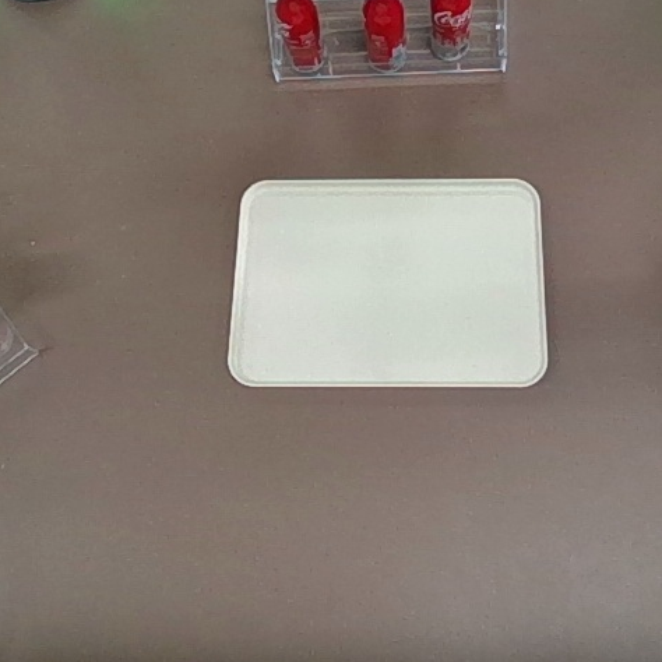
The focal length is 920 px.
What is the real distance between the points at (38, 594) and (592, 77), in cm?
90.6
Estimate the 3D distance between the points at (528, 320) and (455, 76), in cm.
34.8
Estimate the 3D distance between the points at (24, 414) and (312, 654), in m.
0.432
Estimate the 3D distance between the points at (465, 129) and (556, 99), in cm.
12.6
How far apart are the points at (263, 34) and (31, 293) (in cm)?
45.5
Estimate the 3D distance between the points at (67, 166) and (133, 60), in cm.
17.4
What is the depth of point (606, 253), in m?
1.124
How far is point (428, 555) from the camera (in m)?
1.004
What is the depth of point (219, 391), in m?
1.081
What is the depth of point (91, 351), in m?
1.105
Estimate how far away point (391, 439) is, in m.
1.051
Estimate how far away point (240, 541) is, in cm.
101.3
